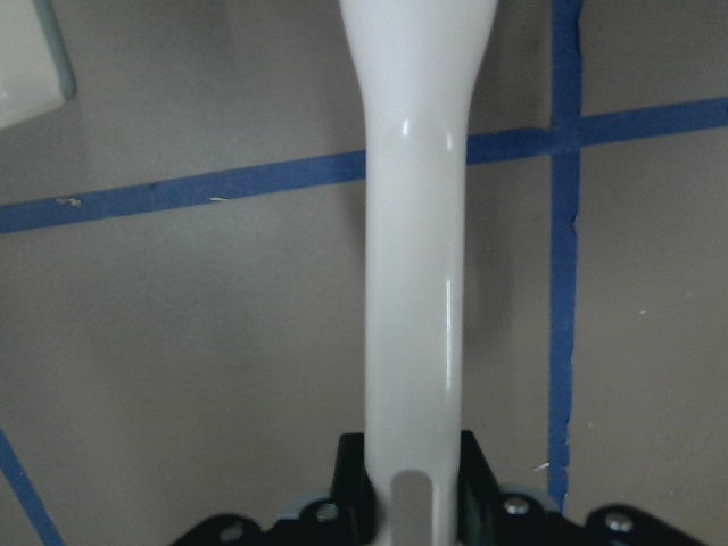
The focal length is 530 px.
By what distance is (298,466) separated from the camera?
0.234m

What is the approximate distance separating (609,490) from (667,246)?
0.401 feet

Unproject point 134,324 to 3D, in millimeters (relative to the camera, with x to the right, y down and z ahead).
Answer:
(-88, 19, 202)

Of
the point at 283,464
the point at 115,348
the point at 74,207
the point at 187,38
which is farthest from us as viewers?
the point at 283,464

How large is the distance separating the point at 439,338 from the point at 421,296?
1.1cm

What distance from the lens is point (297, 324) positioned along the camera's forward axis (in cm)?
20.3

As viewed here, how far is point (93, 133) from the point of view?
17.1 centimetres

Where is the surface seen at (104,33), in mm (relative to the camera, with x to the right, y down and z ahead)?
(-79, -73, 159)

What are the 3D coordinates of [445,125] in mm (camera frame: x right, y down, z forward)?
(18, -34, 119)

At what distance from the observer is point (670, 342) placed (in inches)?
8.31

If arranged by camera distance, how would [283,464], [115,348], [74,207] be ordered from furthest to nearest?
[283,464]
[115,348]
[74,207]

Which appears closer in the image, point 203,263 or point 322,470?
point 203,263

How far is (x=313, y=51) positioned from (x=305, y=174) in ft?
0.127

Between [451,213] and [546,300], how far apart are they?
96mm

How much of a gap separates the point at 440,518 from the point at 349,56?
0.134 metres

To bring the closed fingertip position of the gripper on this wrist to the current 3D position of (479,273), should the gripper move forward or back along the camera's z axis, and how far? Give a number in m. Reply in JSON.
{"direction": "forward", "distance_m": 0.036}

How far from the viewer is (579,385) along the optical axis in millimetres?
219

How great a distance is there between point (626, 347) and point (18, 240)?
9.15 inches

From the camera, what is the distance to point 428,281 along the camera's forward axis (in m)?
0.123

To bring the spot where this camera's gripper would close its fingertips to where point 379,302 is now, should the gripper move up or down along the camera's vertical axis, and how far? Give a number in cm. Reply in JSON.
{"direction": "up", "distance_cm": 5.1}

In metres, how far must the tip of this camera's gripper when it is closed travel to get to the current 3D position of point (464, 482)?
0.033

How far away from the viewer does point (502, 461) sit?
0.235m

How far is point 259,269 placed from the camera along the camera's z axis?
0.193m

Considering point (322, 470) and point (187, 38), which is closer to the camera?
point (187, 38)

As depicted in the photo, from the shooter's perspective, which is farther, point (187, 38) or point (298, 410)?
point (298, 410)

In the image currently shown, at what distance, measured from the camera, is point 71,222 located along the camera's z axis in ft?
0.604

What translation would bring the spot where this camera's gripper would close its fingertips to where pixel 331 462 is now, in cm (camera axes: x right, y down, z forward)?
(-2.7, 2.5, 7.3)
